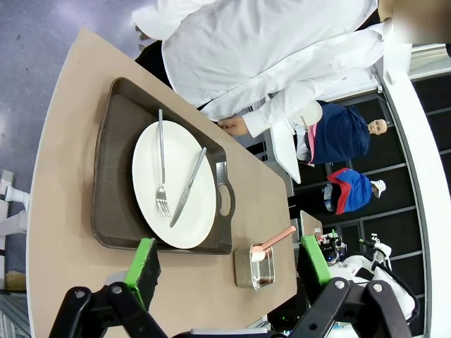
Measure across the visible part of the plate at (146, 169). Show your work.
Physical span ≈ 25.6 cm
Opposite edges: (156, 121), (192, 248)
Apparent span = √((192 − 156)² + (248 − 121)²) = 132 px
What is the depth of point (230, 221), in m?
0.640
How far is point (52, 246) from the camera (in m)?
0.262
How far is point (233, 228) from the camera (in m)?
0.700
